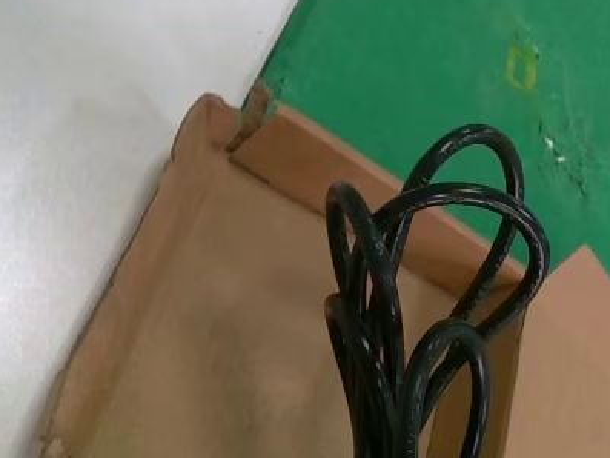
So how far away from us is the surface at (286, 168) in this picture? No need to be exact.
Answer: 12 inches
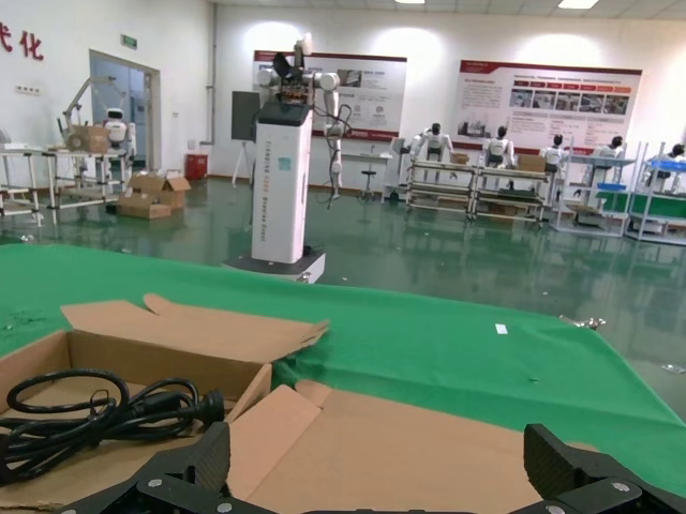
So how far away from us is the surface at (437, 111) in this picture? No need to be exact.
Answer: 243 inches
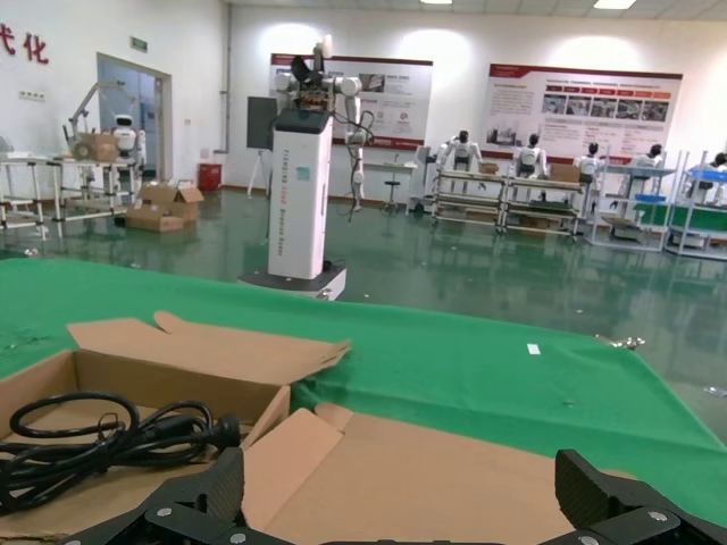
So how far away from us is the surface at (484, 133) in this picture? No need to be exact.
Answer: 244 inches
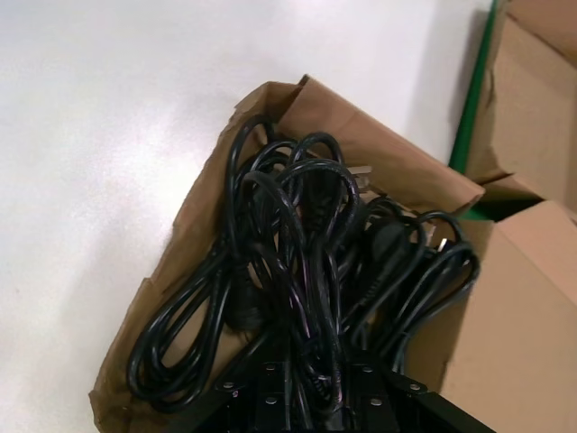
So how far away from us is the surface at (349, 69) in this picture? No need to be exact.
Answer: 13 inches
